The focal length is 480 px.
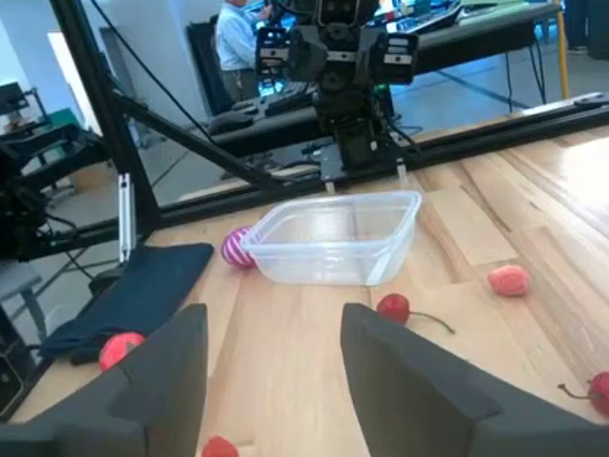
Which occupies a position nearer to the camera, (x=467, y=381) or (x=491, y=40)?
(x=467, y=381)

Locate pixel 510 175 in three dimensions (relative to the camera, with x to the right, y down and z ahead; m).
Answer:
(0.252, -0.066, 0.633)

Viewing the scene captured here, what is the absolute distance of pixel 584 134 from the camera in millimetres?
695

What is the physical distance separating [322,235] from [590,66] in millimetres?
4386

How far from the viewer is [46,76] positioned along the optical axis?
4.25 metres

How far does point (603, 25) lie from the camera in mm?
3985

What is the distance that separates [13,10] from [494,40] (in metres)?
4.62

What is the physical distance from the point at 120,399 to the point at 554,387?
31.5 centimetres

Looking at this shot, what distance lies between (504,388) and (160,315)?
45.6 cm

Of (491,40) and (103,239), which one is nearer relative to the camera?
(103,239)

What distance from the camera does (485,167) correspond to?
675 millimetres

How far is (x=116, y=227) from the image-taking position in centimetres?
78.6

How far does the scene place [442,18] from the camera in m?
1.03

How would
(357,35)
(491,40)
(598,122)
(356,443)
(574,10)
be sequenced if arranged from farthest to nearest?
1. (574,10)
2. (491,40)
3. (598,122)
4. (357,35)
5. (356,443)

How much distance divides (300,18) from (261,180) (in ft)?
0.84

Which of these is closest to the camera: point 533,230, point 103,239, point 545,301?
point 545,301

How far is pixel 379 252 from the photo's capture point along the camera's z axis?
0.43 meters

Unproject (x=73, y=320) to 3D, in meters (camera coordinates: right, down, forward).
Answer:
(-0.261, 0.104, 0.506)

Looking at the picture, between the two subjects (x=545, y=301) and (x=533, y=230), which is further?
(x=533, y=230)

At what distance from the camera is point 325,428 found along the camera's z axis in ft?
1.03

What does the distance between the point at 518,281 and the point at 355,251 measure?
13.1 cm

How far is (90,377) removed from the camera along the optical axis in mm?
429

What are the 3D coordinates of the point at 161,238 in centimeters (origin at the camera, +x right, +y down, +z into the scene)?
(-23.3, 1.5, 74.9)
